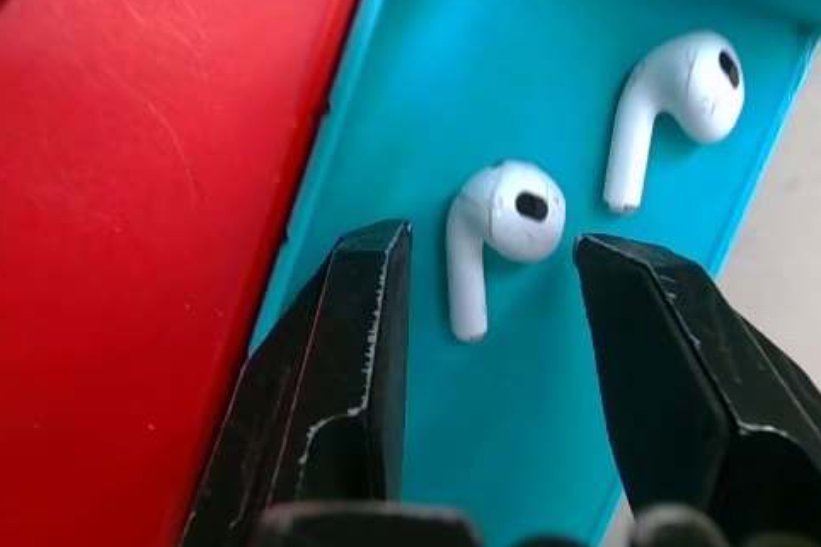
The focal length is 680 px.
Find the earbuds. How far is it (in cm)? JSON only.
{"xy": [488, 237], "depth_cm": 10.1}
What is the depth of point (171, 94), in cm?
10.0
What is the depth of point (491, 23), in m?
0.102
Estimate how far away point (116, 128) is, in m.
0.100
